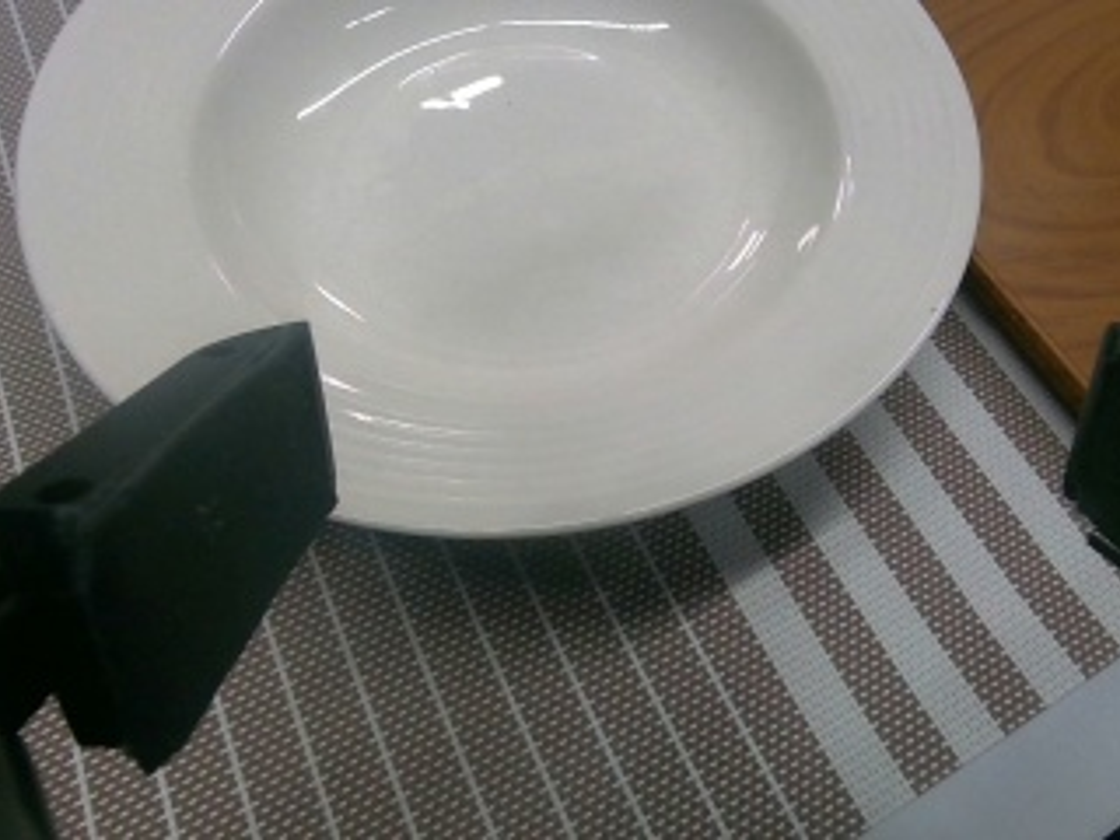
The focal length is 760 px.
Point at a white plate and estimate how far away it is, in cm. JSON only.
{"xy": [505, 246], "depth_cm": 19.0}
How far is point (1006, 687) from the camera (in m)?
0.16
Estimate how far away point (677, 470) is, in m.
0.14
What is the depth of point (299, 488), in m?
0.08
